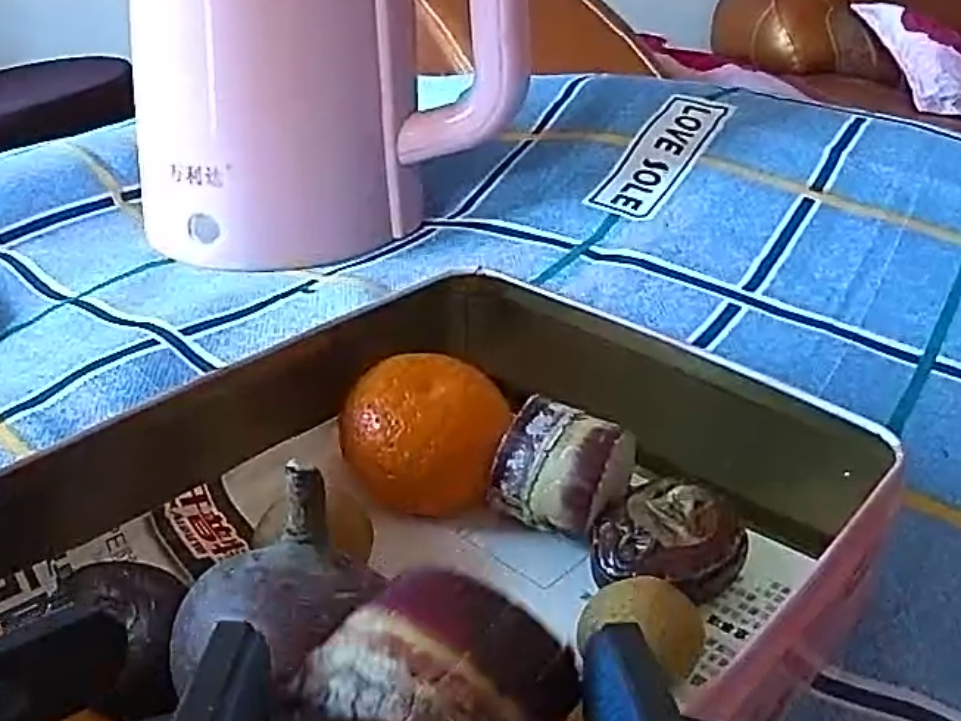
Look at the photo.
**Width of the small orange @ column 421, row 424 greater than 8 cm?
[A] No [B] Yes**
[A] No

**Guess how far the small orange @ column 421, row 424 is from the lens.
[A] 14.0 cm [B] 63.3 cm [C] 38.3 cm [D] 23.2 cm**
[D] 23.2 cm

